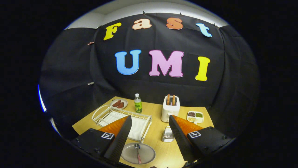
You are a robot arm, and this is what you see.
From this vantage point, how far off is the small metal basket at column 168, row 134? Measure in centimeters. 34.4
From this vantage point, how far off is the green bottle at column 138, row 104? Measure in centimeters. 57.8
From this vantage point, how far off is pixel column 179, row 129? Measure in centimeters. 8.9
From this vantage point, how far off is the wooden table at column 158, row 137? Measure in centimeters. 37.2
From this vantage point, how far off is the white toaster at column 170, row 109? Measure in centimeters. 45.8
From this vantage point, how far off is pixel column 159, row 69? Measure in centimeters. 72.5
